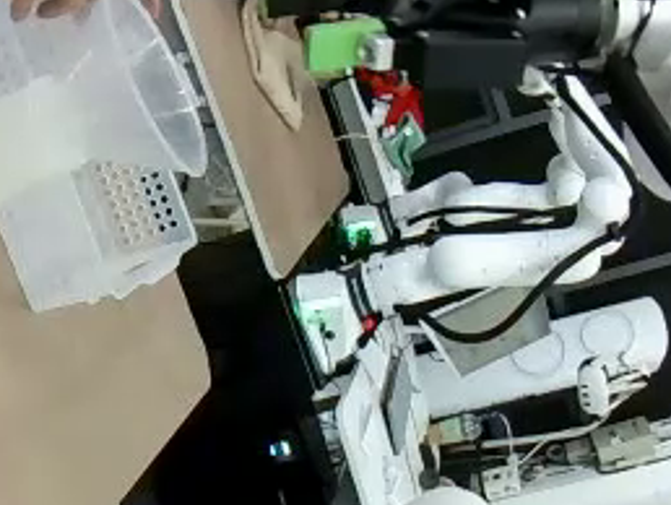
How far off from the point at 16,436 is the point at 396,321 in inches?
78.27

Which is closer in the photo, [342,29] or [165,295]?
[342,29]

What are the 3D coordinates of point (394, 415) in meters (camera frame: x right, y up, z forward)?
(0.152, -0.406, 2.355)

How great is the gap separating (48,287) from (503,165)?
4.276 m

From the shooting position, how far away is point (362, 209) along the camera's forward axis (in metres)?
2.781

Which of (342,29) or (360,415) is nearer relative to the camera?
(342,29)

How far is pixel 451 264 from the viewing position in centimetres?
192.4

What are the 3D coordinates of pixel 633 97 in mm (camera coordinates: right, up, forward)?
(165, 88, 501)

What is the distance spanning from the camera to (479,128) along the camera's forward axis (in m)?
4.743

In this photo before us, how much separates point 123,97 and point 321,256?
190.3 cm

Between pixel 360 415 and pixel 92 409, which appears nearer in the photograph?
pixel 92 409

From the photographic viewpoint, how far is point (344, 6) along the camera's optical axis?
497mm

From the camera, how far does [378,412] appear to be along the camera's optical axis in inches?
86.50

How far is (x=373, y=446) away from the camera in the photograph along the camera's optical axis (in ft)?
6.830

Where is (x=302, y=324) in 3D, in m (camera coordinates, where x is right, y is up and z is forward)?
(-0.065, -0.145, 1.922)

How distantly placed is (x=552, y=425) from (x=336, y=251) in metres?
3.123

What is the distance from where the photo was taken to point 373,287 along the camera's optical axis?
6.321 ft

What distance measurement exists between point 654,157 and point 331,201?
2020mm

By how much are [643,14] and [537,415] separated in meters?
4.895

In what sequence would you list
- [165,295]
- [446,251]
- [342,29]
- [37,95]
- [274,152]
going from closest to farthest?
[37,95]
[342,29]
[165,295]
[446,251]
[274,152]

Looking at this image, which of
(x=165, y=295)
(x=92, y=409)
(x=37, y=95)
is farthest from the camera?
(x=165, y=295)

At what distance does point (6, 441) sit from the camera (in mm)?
584

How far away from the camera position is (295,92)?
2502mm
